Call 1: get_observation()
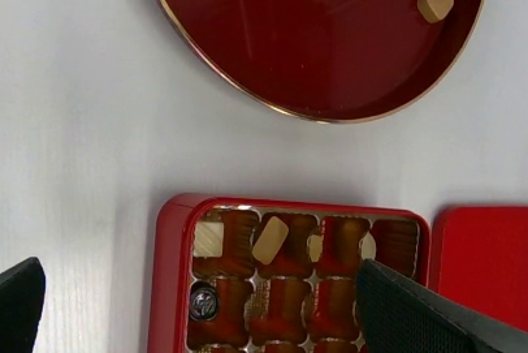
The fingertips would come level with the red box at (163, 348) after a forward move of 2 inches.
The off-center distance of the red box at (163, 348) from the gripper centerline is 1 inch left.
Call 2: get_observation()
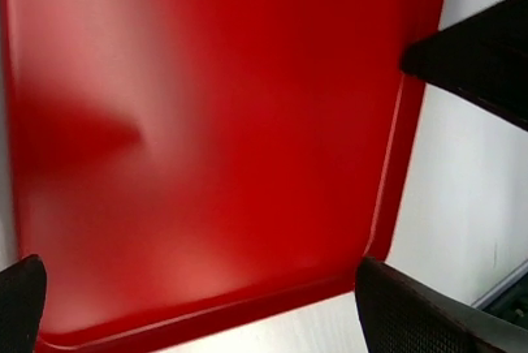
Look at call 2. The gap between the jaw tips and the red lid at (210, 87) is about 3 inches.
